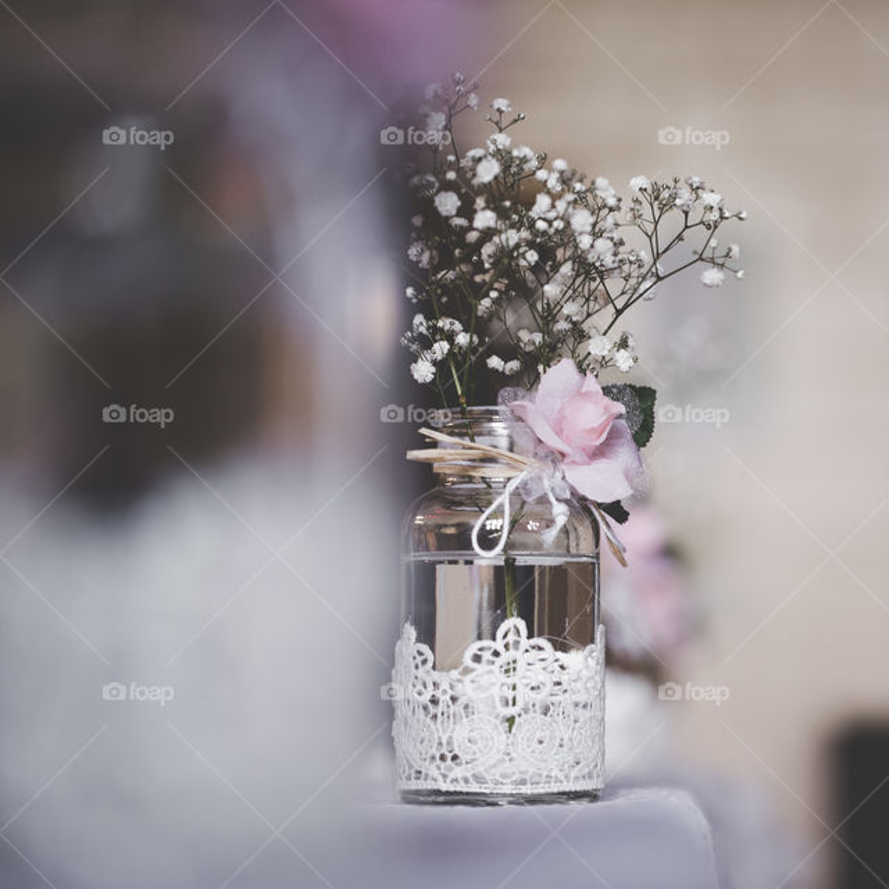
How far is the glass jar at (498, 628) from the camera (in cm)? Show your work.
Edge pixels: (493, 406), (491, 803)
Physical size ~ 14.1 cm
Size in pixels = sqrt((493 - 491)**2 + (803 - 406)**2) = 397 px
Focal length ~ 2940 px
Depth = focal length * physical size / size in pixels = 2940 * 14.1 / 397 = 104.4 cm
